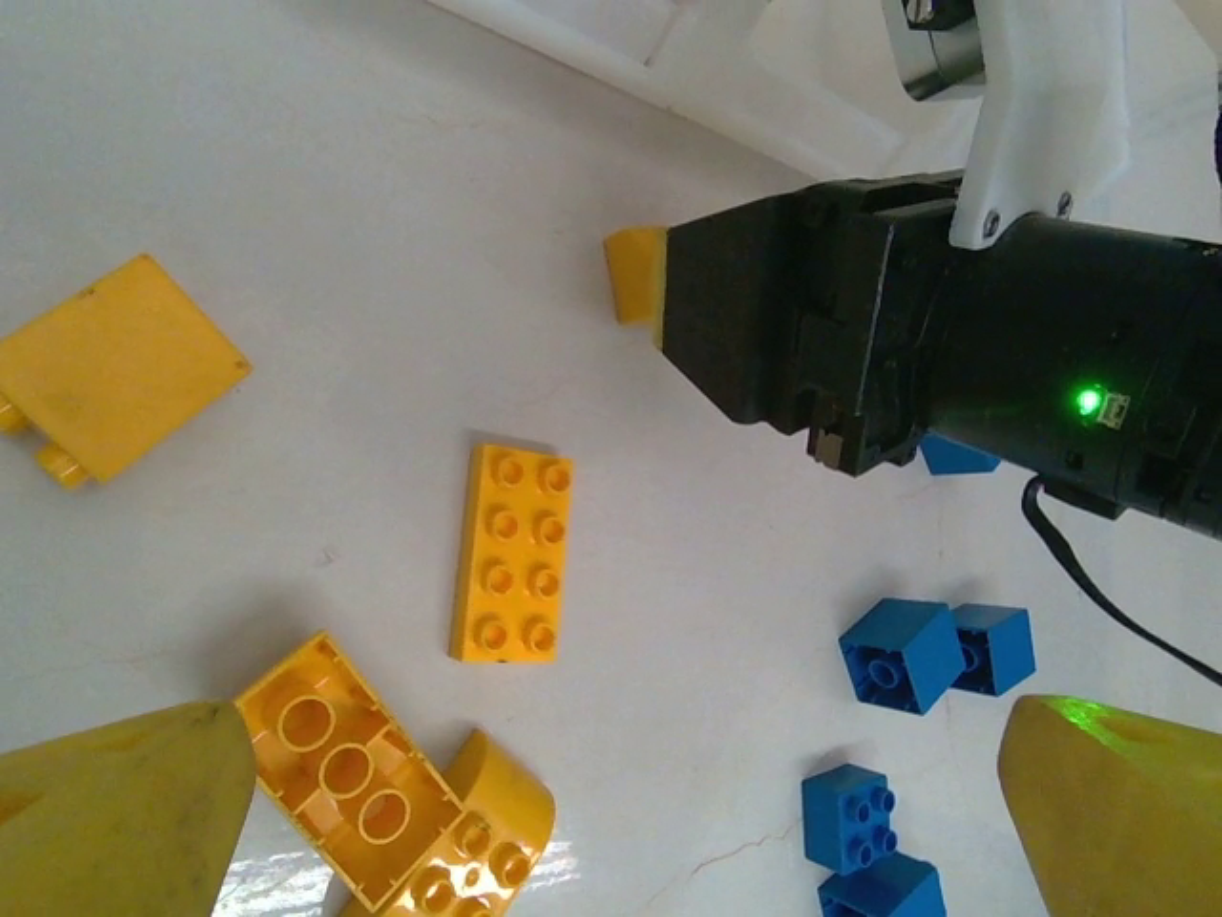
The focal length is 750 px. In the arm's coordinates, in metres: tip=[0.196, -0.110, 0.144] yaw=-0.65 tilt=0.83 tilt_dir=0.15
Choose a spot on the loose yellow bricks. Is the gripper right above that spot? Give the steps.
Loose yellow bricks: pixel (512, 551)
Going straight down, the gripper lands at: (347, 642)
Offset right in the image ≈ 0.051 m
Offset up in the image ≈ 0.022 m
Image right, in the arm's axes = (cos(yaw), sin(yaw)) = (cos(-0.65), sin(-0.65)) = (0.796, -0.605)
Image up, in the arm's axes = (-sin(yaw), cos(yaw)) = (0.605, 0.796)
Move = offset right * image right + offset up * image up = 0.051 * (0.796, -0.605) + 0.022 * (0.605, 0.796) = (0.054, -0.013) m
Goal = tip + move = (0.196, -0.110) + (0.054, -0.013) = (0.250, -0.123) m
Distance to move = sqrt(0.054^2 + (-0.013)^2) = 0.056 m
Lined up (within 0.02 m)? 0.056 >= 0.02, so no
